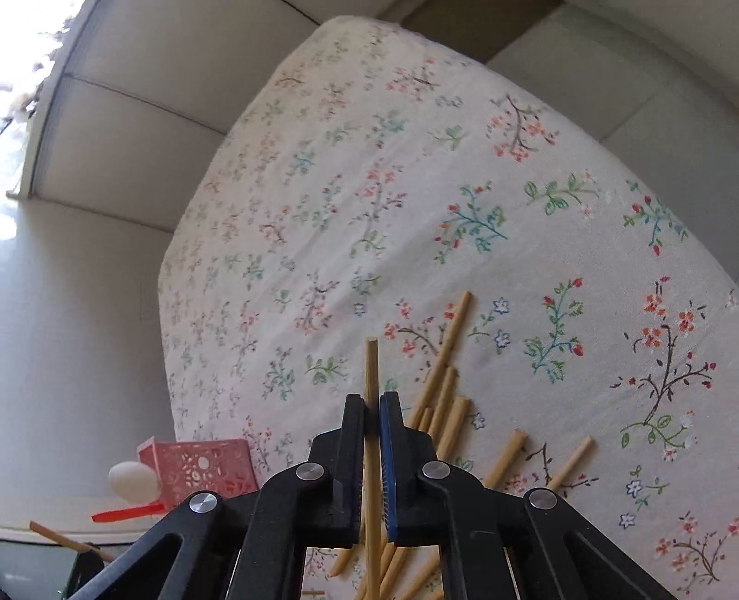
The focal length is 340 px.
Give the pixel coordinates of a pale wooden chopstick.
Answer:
[371,364]

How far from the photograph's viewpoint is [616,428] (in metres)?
0.125

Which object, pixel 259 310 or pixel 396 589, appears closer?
pixel 396 589

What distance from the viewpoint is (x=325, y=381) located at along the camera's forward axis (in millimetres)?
250

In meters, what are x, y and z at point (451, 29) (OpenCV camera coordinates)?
(0.197, -0.663, 0.632)

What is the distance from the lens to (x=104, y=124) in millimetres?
609

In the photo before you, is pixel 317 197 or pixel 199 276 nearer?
pixel 317 197

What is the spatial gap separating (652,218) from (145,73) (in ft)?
3.174

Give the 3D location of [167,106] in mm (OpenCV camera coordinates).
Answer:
(-519, -505, 675)

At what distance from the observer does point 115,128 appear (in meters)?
0.639

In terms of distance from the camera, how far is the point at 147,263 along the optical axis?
864 millimetres

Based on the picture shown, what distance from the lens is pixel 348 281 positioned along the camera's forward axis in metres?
0.249

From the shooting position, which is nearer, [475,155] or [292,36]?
[475,155]

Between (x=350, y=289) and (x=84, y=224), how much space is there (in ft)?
3.243

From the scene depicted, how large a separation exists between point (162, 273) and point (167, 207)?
0.473 metres

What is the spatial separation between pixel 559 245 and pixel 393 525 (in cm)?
15.7

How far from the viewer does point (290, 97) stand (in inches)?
14.64

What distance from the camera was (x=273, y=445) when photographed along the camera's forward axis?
279 mm
